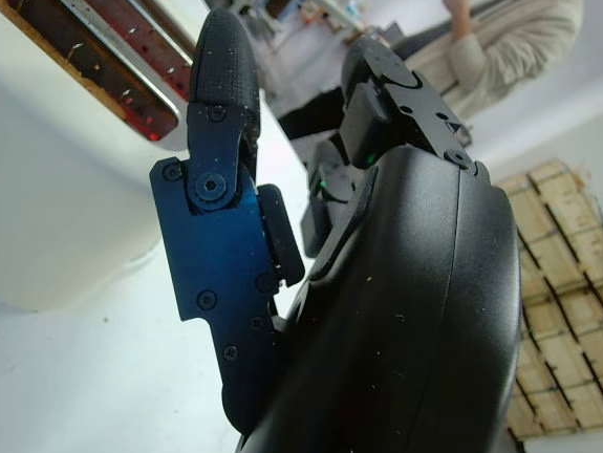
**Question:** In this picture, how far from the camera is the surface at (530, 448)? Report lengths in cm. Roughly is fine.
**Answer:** Approx. 277 cm

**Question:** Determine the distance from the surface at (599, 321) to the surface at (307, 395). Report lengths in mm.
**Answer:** Approx. 3483 mm

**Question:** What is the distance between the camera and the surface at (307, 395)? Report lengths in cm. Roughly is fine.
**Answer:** Approx. 6 cm

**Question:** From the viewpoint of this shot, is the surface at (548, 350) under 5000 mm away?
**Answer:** Yep

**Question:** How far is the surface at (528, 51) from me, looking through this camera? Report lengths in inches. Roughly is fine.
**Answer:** Approx. 37 in

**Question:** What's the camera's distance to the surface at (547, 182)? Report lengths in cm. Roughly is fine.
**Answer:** Approx. 263 cm

